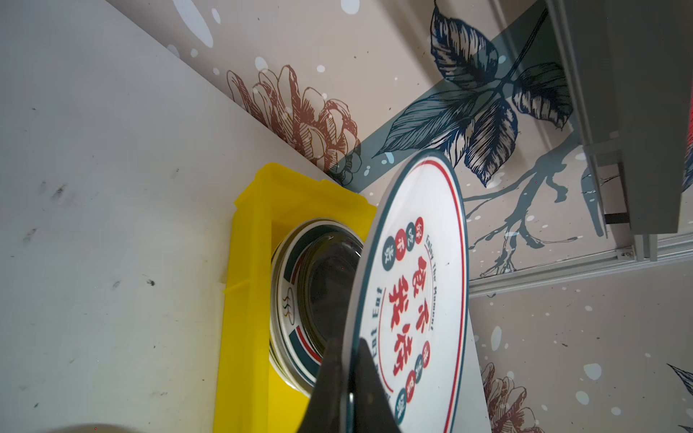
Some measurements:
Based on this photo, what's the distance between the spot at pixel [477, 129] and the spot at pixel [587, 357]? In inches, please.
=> approximately 23 inches
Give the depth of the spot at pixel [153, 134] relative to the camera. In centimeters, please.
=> approximately 27 centimeters
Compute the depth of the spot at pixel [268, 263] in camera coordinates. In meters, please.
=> approximately 0.21 meters
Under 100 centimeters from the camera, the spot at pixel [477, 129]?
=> yep
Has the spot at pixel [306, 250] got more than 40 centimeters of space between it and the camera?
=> nope
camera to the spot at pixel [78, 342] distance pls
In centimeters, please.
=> approximately 18 centimeters
